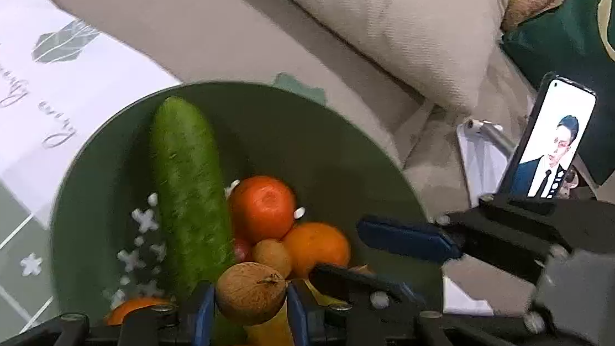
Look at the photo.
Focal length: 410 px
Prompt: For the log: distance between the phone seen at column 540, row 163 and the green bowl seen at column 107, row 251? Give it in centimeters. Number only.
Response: 33.2

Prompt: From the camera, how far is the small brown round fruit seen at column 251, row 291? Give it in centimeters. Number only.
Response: 14.3

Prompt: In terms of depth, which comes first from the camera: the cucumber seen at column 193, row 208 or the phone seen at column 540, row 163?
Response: cucumber

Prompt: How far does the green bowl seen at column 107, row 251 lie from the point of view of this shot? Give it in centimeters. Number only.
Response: 21.5

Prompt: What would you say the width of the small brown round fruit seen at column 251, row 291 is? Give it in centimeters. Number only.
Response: 2.5

